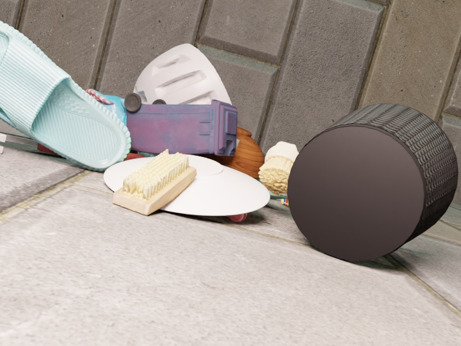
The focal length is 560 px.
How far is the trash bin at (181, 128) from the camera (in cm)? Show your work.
Edge pixels: (126, 126), (237, 126)
True size parallel to the image plane ≈ 17.2 cm
Size in the image = 237 − 126 = 111 px
Distance = focal length × true size ÷ size in the image = 560 × 17.2 ÷ 111 = 86.8 cm
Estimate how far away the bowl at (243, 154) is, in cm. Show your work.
Edge pixels: (203, 155), (258, 179)
True size parallel to the image plane ≈ 10.4 cm
Size in the image = √((258 − 203)² + (179 − 155)²) = 60 px
Distance = focal length × true size ÷ size in the image = 560 × 10.4 ÷ 60 = 97.1 cm
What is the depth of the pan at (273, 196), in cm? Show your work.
Edge pixels: (139, 152), (286, 201)
True size parallel to the image plane ≈ 32.5 cm
Size in the image = √((286 − 139)² + (201 − 152)²) = 155 px
Distance = focal length × true size ÷ size in the image = 560 × 32.5 ÷ 155 = 117.4 cm
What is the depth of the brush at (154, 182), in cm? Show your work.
Edge pixels: (115, 204), (186, 155)
True size parallel to the image plane ≈ 10.4 cm
Size in the image = √((186 − 115)² + (204 − 155)²) = 86 px
Distance = focal length × true size ÷ size in the image = 560 × 10.4 ÷ 86 = 67.7 cm
